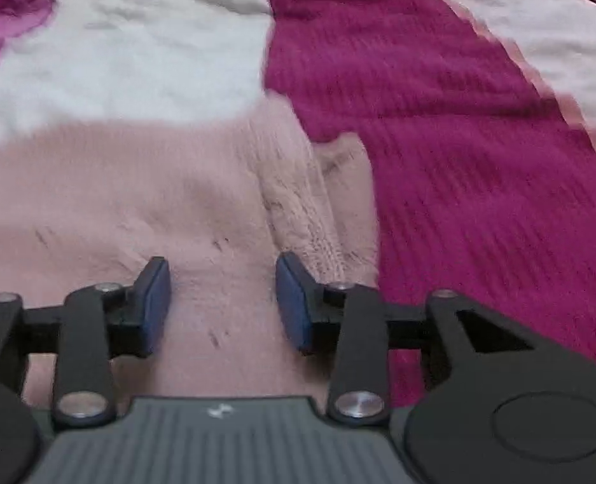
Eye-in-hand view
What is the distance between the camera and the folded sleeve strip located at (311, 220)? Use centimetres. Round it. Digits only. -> 19
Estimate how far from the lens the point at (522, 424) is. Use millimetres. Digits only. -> 56
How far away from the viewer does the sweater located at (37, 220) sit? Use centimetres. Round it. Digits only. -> 20
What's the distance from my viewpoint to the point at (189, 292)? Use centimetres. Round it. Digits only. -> 17
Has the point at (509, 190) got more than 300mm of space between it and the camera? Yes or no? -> No
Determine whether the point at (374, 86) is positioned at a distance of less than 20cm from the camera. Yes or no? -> No
